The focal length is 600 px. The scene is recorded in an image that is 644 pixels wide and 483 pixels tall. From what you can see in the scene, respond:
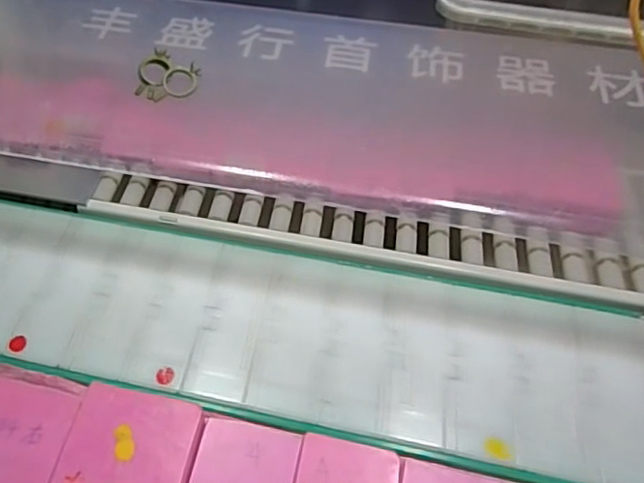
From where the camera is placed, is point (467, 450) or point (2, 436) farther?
point (467, 450)

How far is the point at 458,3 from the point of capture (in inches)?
16.89

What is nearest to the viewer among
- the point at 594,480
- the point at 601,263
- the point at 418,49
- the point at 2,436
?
the point at 2,436

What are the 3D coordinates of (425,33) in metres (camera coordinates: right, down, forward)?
(0.072, -0.149, 0.432)

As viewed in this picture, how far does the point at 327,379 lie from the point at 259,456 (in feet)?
0.206

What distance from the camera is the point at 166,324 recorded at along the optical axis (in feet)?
1.248

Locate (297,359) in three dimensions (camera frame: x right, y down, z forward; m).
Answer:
(-0.017, 0.071, 0.374)

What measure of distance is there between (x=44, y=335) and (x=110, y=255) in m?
0.070

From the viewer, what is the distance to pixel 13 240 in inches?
15.81

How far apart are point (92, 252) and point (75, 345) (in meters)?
0.069

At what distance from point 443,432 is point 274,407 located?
0.096 m

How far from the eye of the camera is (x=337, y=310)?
39.7 centimetres

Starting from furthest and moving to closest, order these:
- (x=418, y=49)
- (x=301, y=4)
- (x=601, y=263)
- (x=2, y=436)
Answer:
(x=301, y=4) → (x=601, y=263) → (x=418, y=49) → (x=2, y=436)

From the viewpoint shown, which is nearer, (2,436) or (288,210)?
(2,436)

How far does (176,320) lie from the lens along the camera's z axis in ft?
1.255

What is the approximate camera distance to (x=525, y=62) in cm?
41.7

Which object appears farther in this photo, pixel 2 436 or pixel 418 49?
pixel 418 49

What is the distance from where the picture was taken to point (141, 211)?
1.446ft

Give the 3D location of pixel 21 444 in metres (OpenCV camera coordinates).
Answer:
(-0.161, 0.109, 0.311)

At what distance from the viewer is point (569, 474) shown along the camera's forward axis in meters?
0.357

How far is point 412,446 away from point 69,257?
249 millimetres

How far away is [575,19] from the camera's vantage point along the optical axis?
16.83 inches

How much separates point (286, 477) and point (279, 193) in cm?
15.2
